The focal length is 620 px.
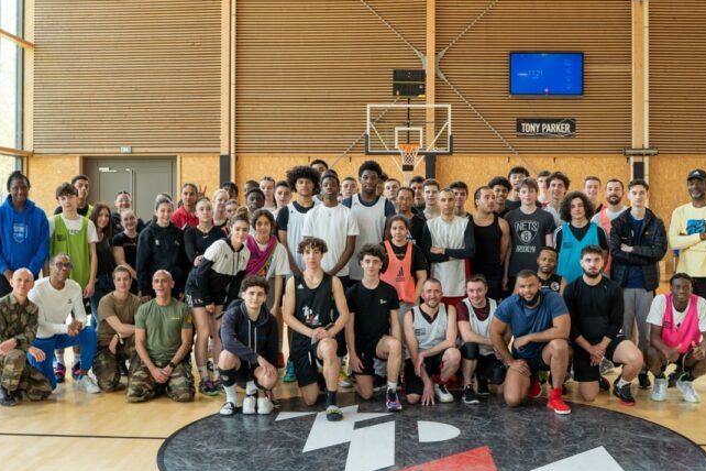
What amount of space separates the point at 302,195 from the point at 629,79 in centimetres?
1237

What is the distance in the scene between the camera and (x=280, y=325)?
215 inches

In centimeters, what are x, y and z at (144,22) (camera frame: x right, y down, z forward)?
(-516, -527, 1538)

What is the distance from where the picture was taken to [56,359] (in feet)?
19.7

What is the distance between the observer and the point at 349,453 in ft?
12.7

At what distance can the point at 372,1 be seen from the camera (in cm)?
1523

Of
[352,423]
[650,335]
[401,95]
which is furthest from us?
[401,95]

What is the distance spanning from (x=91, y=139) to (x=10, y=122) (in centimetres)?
191

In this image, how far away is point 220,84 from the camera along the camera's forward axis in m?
15.3

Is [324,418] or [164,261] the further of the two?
[164,261]

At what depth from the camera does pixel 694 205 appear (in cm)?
554

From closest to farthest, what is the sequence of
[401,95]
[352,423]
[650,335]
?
1. [352,423]
2. [650,335]
3. [401,95]

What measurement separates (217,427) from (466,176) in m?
11.8

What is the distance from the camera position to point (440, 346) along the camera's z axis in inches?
197

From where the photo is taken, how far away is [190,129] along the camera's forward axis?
1542 cm

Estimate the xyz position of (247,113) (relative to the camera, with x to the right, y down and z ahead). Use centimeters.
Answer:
(-260, -301, 1539)

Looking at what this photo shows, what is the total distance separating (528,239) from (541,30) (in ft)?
36.6

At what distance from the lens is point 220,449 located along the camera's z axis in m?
4.00

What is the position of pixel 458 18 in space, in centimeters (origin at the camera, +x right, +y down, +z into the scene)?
(259, -536, 1523)

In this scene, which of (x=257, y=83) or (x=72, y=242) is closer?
(x=72, y=242)

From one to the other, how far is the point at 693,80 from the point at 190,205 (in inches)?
541

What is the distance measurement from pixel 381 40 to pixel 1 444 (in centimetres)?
1308

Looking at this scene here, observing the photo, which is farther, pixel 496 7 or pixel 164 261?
pixel 496 7
